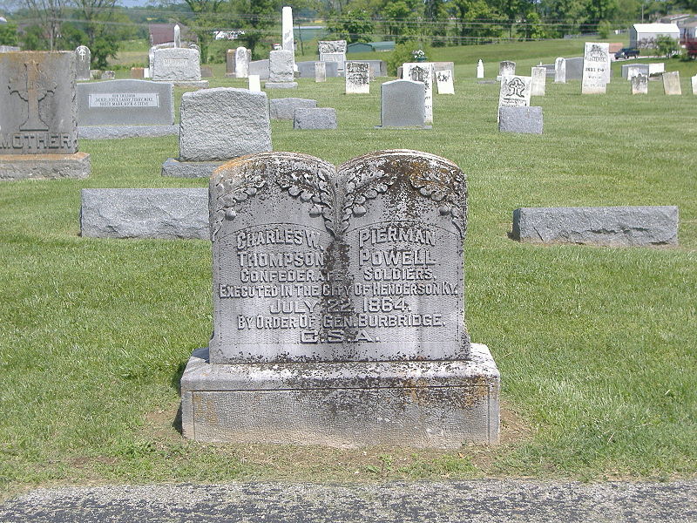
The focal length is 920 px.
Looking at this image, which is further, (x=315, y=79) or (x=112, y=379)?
(x=315, y=79)

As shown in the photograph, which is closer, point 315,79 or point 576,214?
point 576,214

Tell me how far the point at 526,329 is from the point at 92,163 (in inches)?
425

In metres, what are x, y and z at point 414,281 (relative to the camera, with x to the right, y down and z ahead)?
(0.35, 0.11, 4.83)

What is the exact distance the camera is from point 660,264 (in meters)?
8.52

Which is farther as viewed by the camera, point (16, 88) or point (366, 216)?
point (16, 88)

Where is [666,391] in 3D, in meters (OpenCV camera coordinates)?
(1.85, 0.76, 5.34)

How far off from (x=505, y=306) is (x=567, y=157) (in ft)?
29.4

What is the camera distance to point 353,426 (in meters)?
4.82

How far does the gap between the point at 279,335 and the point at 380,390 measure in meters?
0.61

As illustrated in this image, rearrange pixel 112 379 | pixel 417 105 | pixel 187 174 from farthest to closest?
pixel 417 105 → pixel 187 174 → pixel 112 379

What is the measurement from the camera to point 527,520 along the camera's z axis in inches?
156

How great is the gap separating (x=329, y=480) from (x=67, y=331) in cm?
288

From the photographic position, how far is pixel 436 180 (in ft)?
15.6

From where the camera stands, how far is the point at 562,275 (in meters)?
8.08

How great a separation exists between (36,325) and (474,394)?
3531 mm

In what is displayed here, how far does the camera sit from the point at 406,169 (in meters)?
4.73

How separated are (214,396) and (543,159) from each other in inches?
450

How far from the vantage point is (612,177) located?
1370 centimetres

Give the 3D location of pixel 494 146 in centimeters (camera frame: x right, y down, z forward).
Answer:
(267, -209, 1675)

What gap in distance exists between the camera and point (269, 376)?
15.7 feet

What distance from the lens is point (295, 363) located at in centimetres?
490

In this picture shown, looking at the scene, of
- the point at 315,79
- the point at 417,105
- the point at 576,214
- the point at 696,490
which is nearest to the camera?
the point at 696,490
